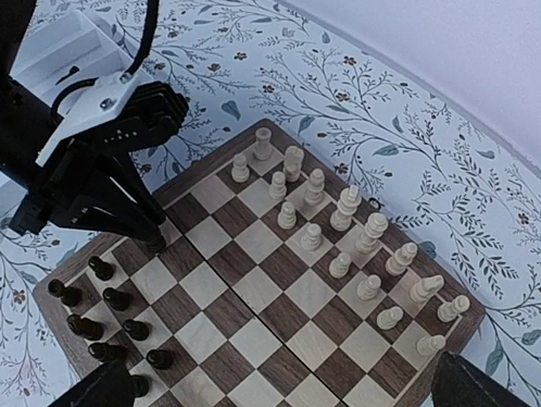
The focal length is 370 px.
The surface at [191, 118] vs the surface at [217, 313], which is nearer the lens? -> surface at [217, 313]
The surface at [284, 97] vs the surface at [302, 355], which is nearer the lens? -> surface at [302, 355]
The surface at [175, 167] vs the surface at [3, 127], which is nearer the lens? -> surface at [3, 127]
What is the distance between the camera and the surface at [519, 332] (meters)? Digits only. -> 0.289
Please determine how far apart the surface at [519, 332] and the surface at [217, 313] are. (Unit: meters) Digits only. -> 0.285
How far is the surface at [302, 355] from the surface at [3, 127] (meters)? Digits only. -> 0.258
